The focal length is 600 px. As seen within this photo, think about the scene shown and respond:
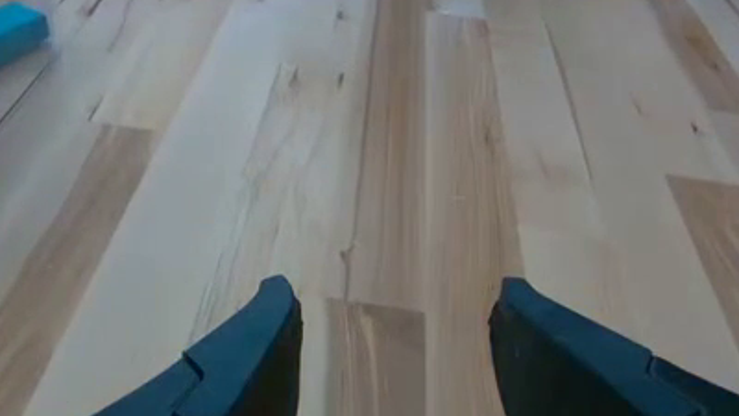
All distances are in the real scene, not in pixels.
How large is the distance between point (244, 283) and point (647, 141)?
0.777 ft

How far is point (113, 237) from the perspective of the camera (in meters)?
0.236

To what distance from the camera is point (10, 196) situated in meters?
0.241

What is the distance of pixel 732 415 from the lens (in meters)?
0.062

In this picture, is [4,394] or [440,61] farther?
[440,61]

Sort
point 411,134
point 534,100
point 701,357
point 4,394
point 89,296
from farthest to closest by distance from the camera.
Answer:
point 534,100 → point 411,134 → point 701,357 → point 89,296 → point 4,394

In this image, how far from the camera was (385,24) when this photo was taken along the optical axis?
381mm

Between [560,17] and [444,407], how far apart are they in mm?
312

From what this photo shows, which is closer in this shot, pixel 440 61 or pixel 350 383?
pixel 350 383

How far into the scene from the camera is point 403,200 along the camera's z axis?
0.277m

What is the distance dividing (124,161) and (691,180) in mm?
284

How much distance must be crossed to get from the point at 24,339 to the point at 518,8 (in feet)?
1.201

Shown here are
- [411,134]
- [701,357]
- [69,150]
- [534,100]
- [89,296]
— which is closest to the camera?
[89,296]

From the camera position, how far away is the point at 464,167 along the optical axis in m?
0.299

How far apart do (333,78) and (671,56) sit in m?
0.235

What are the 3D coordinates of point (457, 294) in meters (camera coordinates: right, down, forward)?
(0.035, 0.035, 0.245)

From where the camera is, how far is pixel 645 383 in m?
0.069

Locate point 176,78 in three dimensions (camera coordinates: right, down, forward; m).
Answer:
(-0.103, -0.069, 0.312)

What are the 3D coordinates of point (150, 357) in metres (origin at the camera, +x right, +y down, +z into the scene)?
(-0.076, 0.052, 0.204)

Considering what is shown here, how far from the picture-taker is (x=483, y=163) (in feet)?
0.995

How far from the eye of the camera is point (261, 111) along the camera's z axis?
0.304 meters

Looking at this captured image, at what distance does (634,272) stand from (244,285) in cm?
16.9
